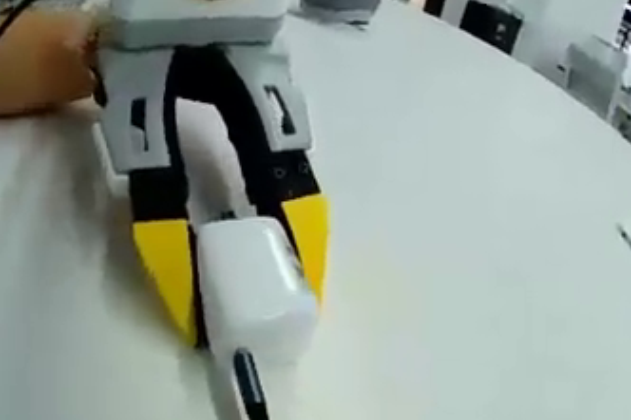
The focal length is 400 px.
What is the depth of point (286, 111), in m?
0.171
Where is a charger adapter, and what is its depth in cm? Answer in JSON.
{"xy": [253, 291], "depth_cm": 13.2}
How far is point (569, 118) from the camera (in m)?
0.569
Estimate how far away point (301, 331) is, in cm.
13.5
